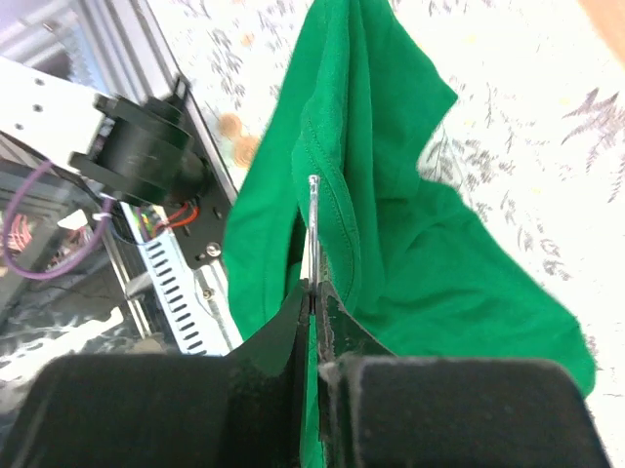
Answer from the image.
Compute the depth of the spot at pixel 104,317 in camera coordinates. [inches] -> 17.2 in
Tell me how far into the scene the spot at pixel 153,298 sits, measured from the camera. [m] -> 0.430 m
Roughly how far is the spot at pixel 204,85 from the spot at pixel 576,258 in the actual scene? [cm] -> 44.4 cm
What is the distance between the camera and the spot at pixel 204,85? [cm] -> 45.0 cm
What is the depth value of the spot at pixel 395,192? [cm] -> 35.7 cm
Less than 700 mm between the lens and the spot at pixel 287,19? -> yes
